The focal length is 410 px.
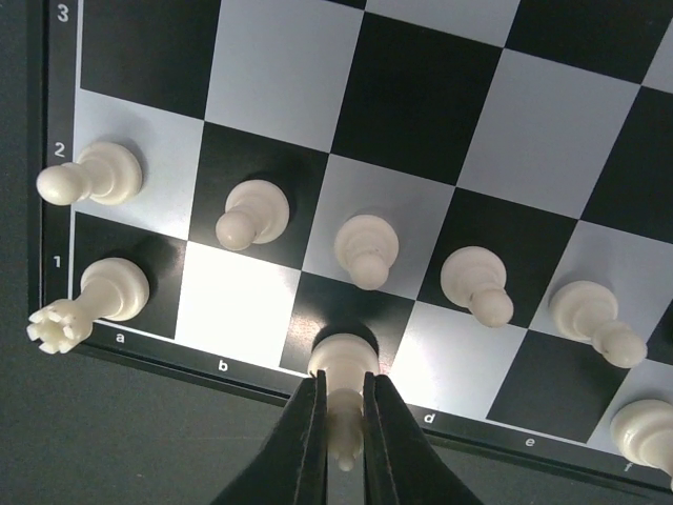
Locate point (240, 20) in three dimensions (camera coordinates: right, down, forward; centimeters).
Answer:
(-2.1, -5.2, 9.1)

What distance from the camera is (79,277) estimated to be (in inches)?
4.55

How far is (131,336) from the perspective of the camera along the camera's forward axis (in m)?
0.121

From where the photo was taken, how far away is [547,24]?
8.7 centimetres

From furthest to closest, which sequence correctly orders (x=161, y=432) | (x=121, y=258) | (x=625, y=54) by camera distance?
(x=161, y=432) → (x=121, y=258) → (x=625, y=54)

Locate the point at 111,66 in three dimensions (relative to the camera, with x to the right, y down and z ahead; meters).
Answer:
(-0.052, -0.044, 0.096)

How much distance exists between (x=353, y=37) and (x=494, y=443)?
0.119 metres

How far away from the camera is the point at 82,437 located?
15.6cm

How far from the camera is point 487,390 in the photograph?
117mm

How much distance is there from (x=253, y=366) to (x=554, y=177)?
3.71 inches

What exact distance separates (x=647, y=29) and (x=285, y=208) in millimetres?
87

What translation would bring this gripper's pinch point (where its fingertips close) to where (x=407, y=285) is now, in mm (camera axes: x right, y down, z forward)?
(17, -25, 13)

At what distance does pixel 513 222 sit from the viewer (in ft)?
0.331

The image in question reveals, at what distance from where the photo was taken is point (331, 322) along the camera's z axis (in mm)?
114

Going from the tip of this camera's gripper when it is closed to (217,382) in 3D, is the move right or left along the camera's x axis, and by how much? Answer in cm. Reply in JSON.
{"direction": "left", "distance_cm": 3.7}

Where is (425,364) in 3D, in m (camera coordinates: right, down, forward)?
(0.026, 0.031, 0.116)

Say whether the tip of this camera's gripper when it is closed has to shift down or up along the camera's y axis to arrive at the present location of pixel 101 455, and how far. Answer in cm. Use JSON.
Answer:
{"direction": "down", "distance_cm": 4.5}

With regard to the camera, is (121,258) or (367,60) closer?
(367,60)

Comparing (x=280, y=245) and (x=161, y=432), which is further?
(x=161, y=432)

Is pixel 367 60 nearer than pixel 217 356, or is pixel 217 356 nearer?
pixel 367 60

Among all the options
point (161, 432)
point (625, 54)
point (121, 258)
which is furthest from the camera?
point (161, 432)

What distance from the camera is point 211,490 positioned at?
0.161 meters

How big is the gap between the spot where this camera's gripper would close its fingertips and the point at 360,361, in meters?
0.013

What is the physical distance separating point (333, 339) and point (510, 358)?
4.9 centimetres

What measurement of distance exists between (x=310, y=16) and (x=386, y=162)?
0.036 metres

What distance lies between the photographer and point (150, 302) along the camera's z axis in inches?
4.58

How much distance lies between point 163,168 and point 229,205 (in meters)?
0.021
